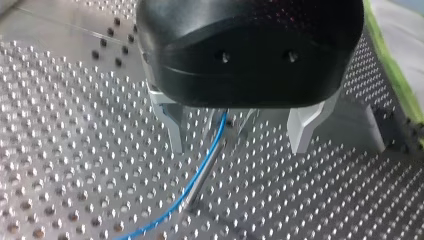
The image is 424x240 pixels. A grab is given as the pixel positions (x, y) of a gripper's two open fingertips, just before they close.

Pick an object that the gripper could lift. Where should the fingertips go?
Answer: [[192, 157], [221, 174]]

